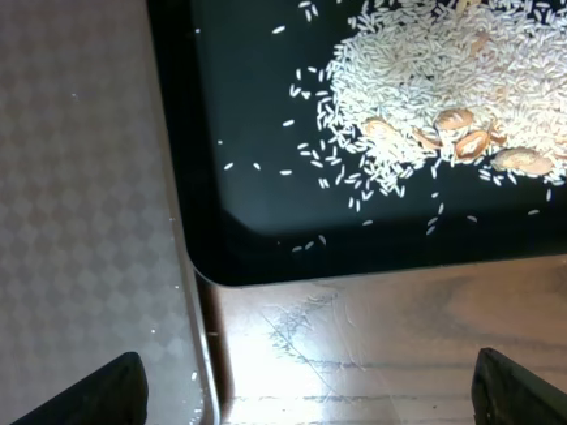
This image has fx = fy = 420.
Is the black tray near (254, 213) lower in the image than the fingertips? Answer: no
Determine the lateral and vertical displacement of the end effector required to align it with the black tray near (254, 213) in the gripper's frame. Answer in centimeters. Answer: 2.9 cm to the left and 2.4 cm down
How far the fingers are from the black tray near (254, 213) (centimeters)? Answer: 17.0 cm
